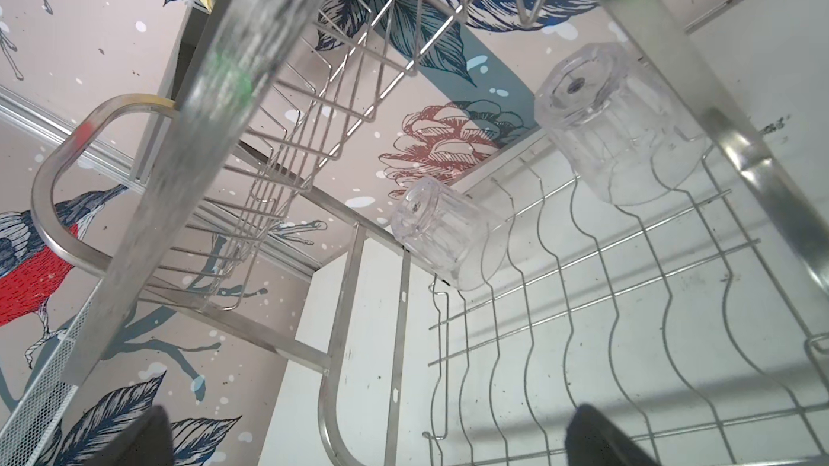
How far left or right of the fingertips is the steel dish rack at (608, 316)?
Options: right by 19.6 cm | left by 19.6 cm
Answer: right by 19.6 cm
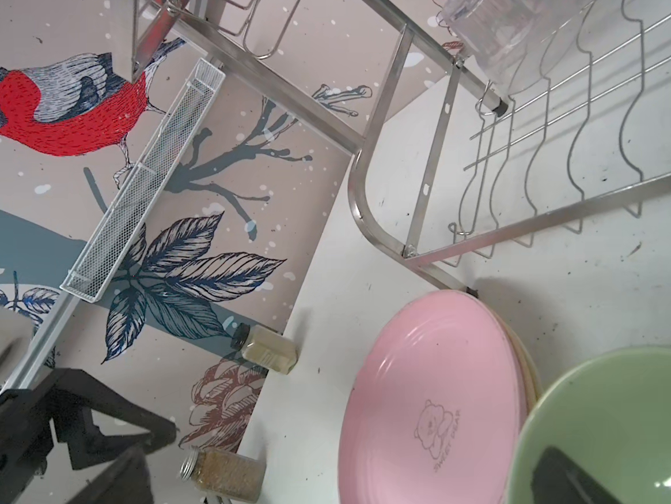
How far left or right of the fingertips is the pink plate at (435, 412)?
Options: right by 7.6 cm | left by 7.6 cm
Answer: right by 7.6 cm
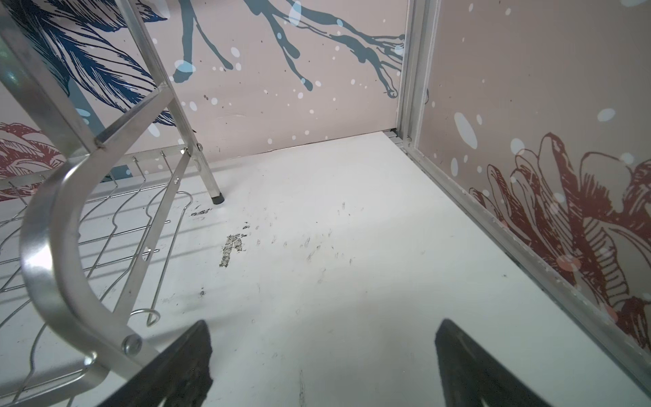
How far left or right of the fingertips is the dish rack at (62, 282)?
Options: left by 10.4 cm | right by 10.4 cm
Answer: left by 10.4 cm
